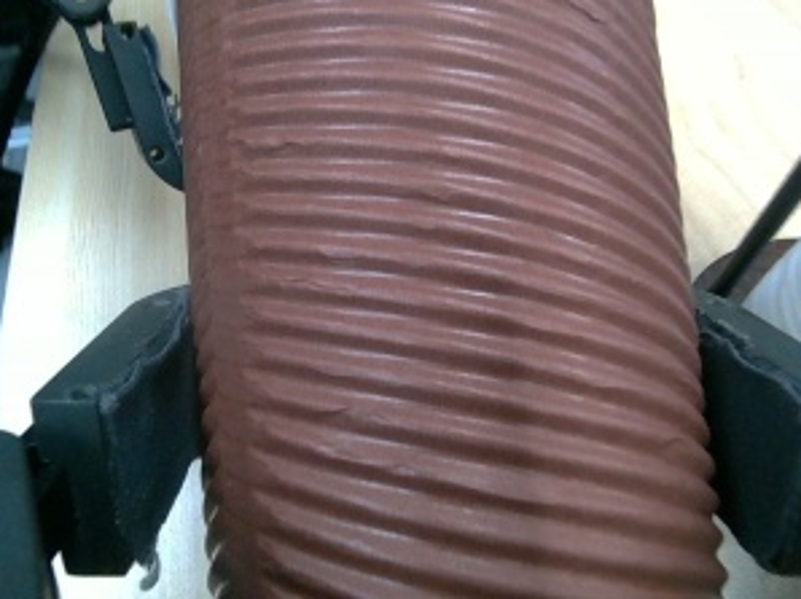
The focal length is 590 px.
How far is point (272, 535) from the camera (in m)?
0.061
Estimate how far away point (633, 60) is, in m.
0.073
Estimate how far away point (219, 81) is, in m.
0.070
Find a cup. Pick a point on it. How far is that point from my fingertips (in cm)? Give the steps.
Where the fingertips would meet: pixel (423, 320), depth ~ 11.2 cm
Cup: pixel (428, 299), depth ~ 5.9 cm
Ahead = object depth - fingertip depth = 5.9 - 11.2 = -5.3 cm
Right of the fingertips ~ -0.4 cm
Down from the fingertips ~ -0.5 cm
Total distance = sqrt(ahead**2 + right**2 + down**2) = sqrt((-5.3)**2 + (-0.4)**2 + (-0.5)**2) = 5.3 cm
